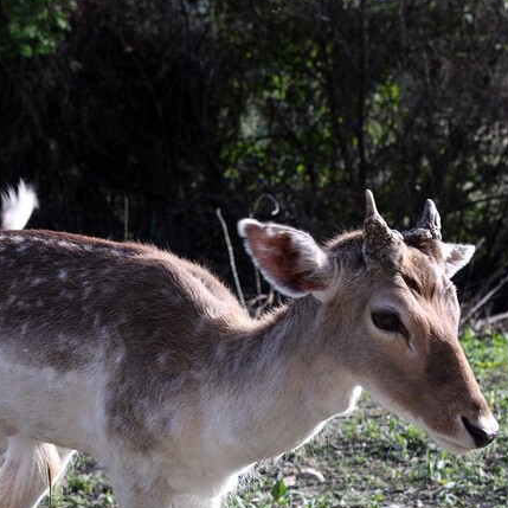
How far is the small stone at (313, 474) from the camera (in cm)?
667.6
